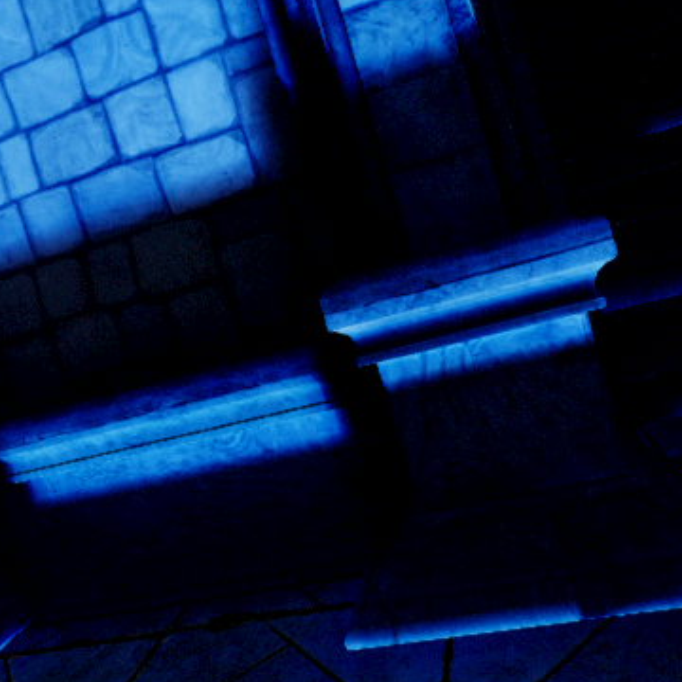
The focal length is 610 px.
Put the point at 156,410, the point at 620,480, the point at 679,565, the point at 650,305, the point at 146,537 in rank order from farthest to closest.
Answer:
the point at 650,305 > the point at 146,537 > the point at 156,410 > the point at 620,480 > the point at 679,565

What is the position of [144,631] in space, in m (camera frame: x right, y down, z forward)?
(-0.84, 1.22, 2.71)

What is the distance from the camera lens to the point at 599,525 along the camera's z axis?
6.81 feet

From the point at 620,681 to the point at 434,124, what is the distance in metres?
1.84

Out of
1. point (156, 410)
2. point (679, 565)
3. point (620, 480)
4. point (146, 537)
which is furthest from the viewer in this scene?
point (146, 537)

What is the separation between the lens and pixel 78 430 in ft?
9.38

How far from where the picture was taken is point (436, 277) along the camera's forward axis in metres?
2.03

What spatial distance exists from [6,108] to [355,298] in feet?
7.40

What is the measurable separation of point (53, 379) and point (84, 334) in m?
0.32

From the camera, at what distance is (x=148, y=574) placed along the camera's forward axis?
9.80 ft

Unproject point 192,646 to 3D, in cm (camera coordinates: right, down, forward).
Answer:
(-58, 117, 249)

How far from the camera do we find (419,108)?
7.35 ft

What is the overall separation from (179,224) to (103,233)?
1.42 feet

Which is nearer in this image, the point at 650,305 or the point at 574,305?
the point at 574,305

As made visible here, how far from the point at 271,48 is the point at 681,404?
2511mm

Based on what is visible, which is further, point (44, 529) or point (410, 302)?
point (44, 529)

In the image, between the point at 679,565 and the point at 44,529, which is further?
the point at 44,529

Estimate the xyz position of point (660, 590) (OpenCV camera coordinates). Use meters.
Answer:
(0.94, 0.73, 1.90)

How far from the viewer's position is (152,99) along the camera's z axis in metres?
2.83

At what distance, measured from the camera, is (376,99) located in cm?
227

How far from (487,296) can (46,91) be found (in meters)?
2.45

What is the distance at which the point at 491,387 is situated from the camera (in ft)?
7.13

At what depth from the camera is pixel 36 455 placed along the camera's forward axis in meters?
3.00
